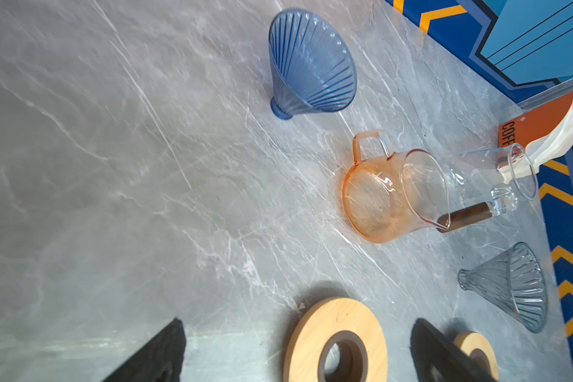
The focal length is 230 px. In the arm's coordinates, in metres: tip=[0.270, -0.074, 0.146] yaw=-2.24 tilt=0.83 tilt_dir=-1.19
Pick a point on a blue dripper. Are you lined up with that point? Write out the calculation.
Blue dripper: pixel (302, 46)
Going straight down, the gripper lands at: (225, 293)
Gap right in the picture ≈ 0.047 m
Gap up in the picture ≈ 0.221 m
Picture right, in the arm's axes = (cos(yaw), sin(yaw)) = (cos(-2.24), sin(-2.24)) = (-0.620, -0.784)
Picture up, in the arm's axes = (-sin(yaw), cos(yaw)) = (0.784, -0.620)
Move = gap right × picture right + gap up × picture up = 0.047 × (-0.620, -0.784) + 0.221 × (0.784, -0.620) = (0.144, -0.174) m
New position = tip + move = (0.270, -0.074) + (0.144, -0.174) = (0.414, -0.248) m
Distance to move = √(0.144² + (-0.174)²) = 0.226 m
Lined up (within 0.02 m)? 0.226 ≥ 0.02, so no
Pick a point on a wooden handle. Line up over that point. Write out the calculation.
Wooden handle: pixel (473, 214)
Going straight down, the gripper lands at: (225, 293)
Gap right in the picture ≈ 0.296 m
Gap up in the picture ≈ 0.079 m
Picture right, in the arm's axes = (cos(yaw), sin(yaw)) = (cos(-2.24), sin(-2.24)) = (-0.620, -0.784)
Picture up, in the arm's axes = (-sin(yaw), cos(yaw)) = (0.784, -0.620)
Move = gap right × picture right + gap up × picture up = 0.296 × (-0.620, -0.784) + 0.079 × (0.784, -0.620) = (-0.122, -0.281) m
New position = tip + move = (0.270, -0.074) + (-0.122, -0.281) = (0.148, -0.355) m
Distance to move = √((-0.122)² + (-0.281)²) = 0.306 m
Lined up before the move (within 0.02 m)? 0.306 ≥ 0.02, so no
